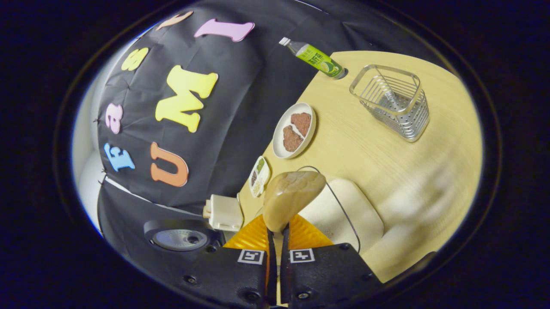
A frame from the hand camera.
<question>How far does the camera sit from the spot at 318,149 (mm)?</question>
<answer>Around 335 millimetres</answer>
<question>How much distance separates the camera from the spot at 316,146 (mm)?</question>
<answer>Around 344 millimetres</answer>
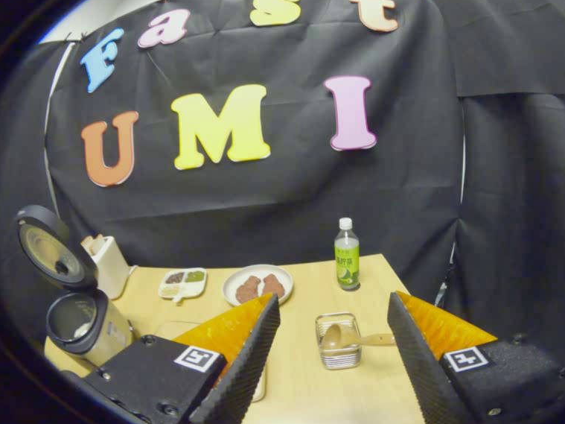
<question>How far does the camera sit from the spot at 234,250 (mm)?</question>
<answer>Around 910 millimetres</answer>
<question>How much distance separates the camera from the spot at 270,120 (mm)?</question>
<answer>Around 790 millimetres</answer>
